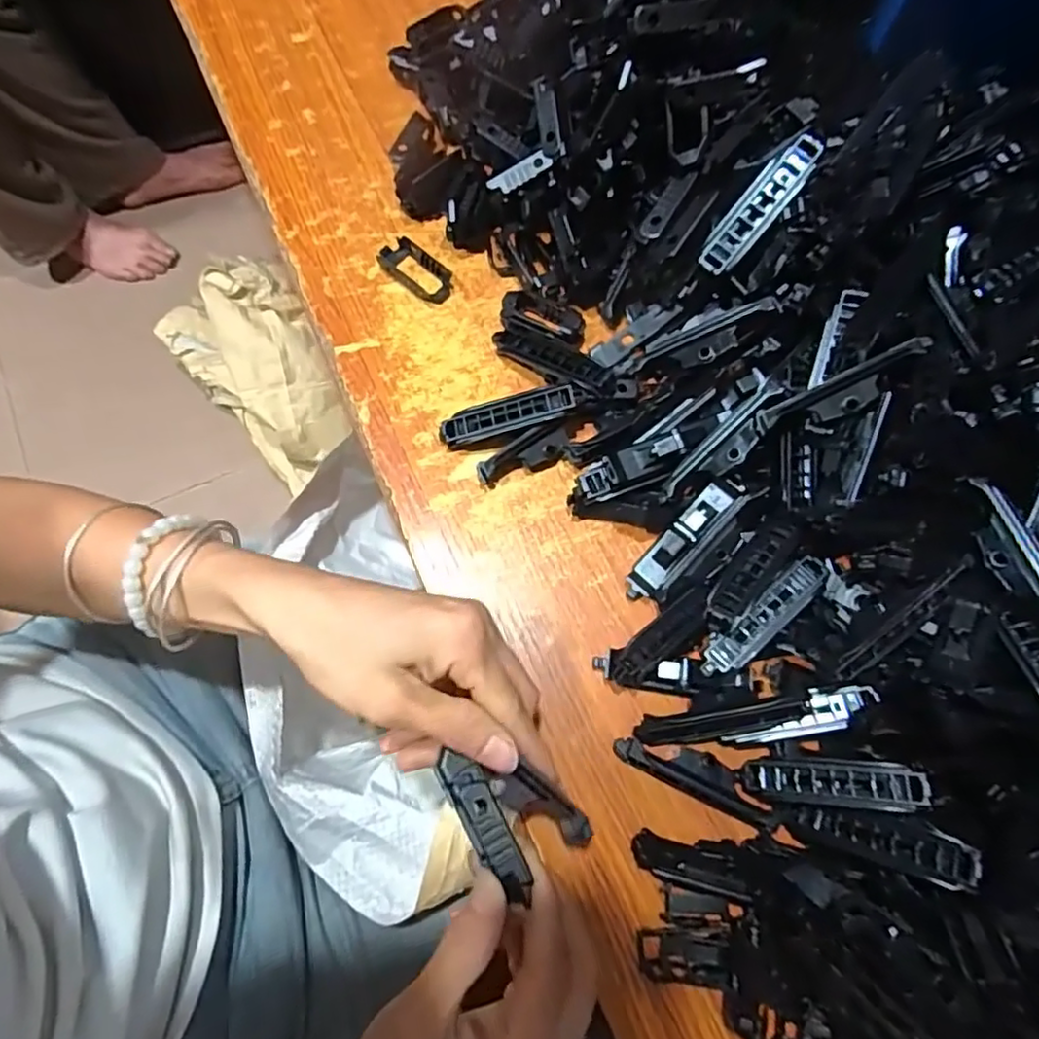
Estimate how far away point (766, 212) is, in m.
0.307
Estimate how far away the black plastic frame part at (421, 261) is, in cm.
38.8
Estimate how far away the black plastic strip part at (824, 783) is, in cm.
28.4
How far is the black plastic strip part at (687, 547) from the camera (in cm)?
32.2
